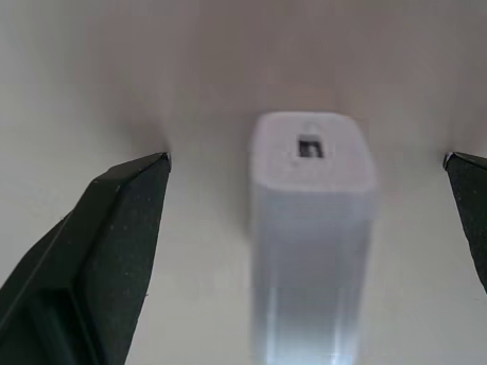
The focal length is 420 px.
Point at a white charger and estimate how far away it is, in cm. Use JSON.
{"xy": [311, 230], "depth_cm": 7.9}
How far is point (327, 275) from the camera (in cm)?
8.2
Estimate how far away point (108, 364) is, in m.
0.067
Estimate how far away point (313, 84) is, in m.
0.099
